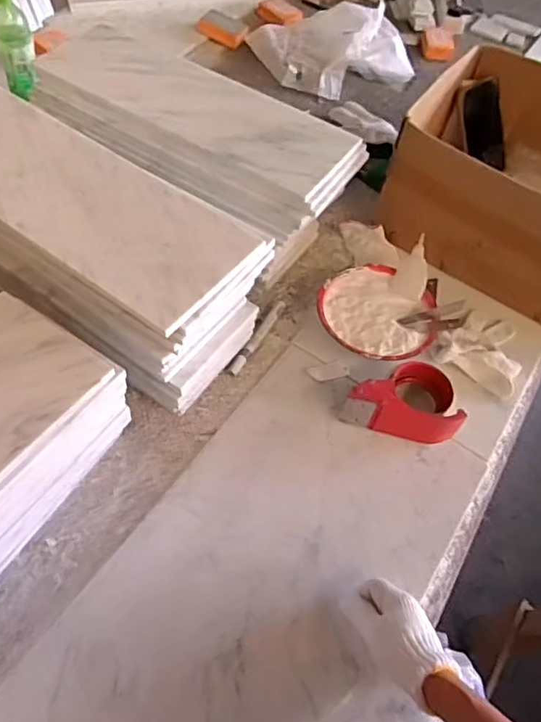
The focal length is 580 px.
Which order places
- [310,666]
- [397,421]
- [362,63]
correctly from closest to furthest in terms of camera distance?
[310,666]
[397,421]
[362,63]

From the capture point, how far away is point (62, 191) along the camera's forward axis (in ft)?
2.020

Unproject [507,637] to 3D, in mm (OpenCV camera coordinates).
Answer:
(456, 533, 1138)

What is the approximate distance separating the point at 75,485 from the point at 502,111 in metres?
0.891

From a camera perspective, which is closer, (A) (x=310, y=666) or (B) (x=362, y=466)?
(A) (x=310, y=666)

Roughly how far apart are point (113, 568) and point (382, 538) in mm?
304

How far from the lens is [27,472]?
1.675 feet

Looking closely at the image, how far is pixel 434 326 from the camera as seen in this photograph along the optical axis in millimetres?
806

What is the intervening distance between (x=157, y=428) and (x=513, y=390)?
47.8 centimetres

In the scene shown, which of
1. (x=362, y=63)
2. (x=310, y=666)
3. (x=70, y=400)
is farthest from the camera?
(x=362, y=63)

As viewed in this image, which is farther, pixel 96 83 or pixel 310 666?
pixel 96 83

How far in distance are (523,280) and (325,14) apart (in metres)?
0.789

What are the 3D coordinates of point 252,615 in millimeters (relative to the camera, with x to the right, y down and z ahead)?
(-20, 268, 616)

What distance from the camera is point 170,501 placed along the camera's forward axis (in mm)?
681

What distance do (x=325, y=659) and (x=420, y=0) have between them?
1.397 metres

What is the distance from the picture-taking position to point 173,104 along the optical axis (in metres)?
0.792

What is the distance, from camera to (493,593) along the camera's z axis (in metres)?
1.495

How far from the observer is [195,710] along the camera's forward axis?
562mm

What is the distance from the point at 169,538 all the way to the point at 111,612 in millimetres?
95

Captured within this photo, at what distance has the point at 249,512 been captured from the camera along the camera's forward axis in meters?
0.673

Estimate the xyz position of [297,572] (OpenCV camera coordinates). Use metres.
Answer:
(0.030, 0.233, 0.647)

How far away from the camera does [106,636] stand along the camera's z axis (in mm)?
598

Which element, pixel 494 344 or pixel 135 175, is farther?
pixel 494 344
